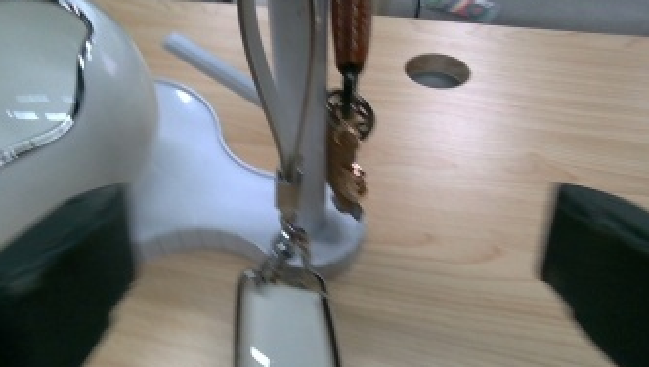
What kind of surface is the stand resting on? A light wood-grain tabletop
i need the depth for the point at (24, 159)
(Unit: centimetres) 14.0 cm from the camera.
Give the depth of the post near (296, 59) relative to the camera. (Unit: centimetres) That's 14.2 cm.
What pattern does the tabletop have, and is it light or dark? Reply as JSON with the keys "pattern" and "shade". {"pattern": "wood grain", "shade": "light"}
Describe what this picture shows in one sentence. Two hanging items, one with a pale rectangular tag and one with a brown strap and metal charms, hang by the post of a white stand on a table, with a rounded, glossy white object to the left and dark gripper fingers at the edges.
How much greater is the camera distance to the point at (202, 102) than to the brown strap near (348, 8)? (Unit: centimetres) Close to 15.2 cm.
